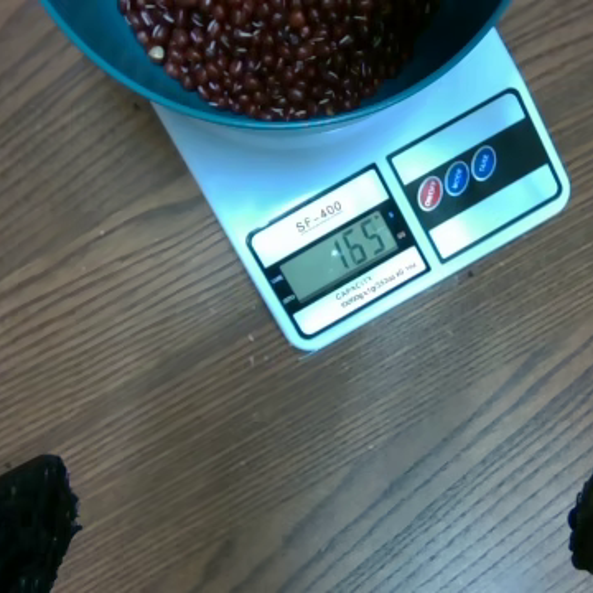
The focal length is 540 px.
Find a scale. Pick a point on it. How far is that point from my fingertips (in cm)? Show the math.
Where the fingertips would meet: pixel (331, 488), depth ≈ 9.5 cm
Scale: pixel (361, 206), depth ≈ 24.2 cm
Forward = object depth − fingertip depth = 24.2 − 9.5 = 14.7 cm
Right of the fingertips ≈ 1.2 cm
Down from the fingertips ≈ -7.5 cm
Distance = √(forward² + right² + down²) = √(14.7² + 1.2² + (-7.5)²) = 16.5 cm
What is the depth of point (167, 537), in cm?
25.9
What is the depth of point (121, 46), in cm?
19.1
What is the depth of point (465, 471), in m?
0.266
